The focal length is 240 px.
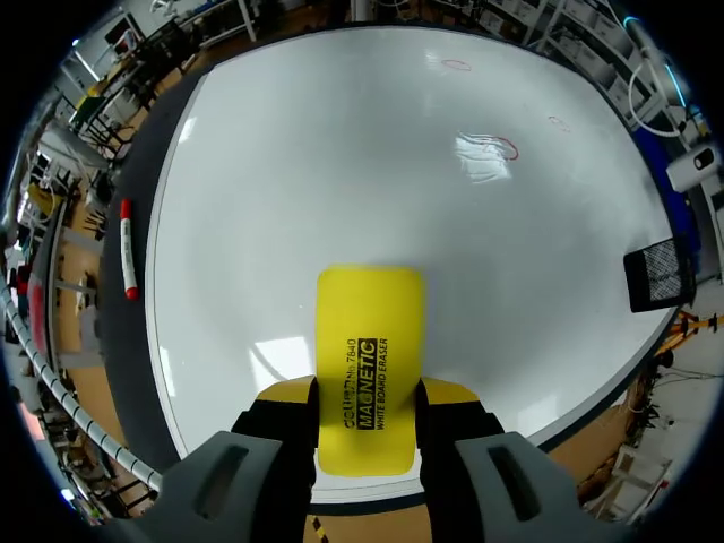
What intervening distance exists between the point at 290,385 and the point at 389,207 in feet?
0.429

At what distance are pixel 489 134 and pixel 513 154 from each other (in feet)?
0.099

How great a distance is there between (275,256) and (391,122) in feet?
0.498

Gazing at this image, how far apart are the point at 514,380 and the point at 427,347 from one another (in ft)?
0.252

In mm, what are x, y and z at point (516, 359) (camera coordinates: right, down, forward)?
(110, 61, 144)

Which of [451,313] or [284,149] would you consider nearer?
[451,313]

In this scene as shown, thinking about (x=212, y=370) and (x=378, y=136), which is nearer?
(x=212, y=370)

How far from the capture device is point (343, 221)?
0.163m

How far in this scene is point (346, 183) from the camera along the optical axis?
16.9 cm

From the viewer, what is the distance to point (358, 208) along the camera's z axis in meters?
0.165

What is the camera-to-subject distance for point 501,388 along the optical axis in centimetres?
14.0

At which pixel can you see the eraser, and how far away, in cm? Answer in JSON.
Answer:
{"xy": [368, 339], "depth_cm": 9.4}

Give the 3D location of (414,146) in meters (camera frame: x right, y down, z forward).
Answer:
(0.039, -0.108, 0.175)

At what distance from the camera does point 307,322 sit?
15.1cm

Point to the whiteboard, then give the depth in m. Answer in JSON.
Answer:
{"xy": [341, 170], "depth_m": 0.171}

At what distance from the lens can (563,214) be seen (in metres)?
0.164

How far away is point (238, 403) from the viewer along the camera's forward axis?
0.462 ft

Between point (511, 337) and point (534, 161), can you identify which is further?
point (534, 161)

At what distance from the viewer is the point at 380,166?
0.561 ft
